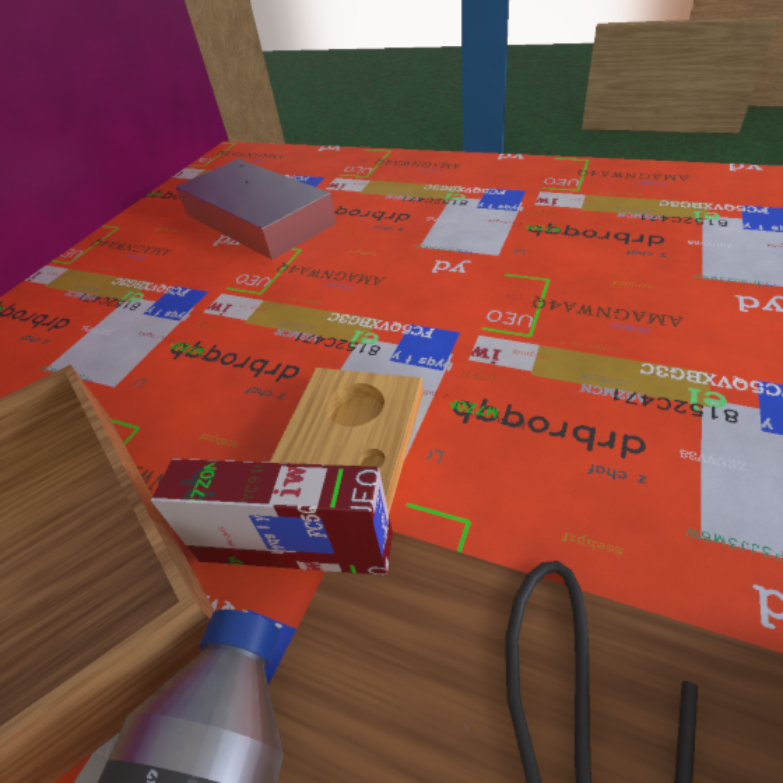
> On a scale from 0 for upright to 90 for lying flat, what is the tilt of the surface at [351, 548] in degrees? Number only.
0
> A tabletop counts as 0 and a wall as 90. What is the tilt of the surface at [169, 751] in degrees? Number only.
6
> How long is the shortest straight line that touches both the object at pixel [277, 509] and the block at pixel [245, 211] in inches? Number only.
11.1
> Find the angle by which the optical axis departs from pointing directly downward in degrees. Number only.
45
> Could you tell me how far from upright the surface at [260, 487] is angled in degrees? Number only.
90
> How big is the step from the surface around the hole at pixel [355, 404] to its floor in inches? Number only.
0.5
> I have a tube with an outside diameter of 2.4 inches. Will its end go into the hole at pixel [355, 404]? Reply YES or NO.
NO
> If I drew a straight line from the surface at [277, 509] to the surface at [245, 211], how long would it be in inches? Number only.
14.3
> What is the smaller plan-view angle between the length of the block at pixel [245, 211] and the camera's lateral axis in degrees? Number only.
45
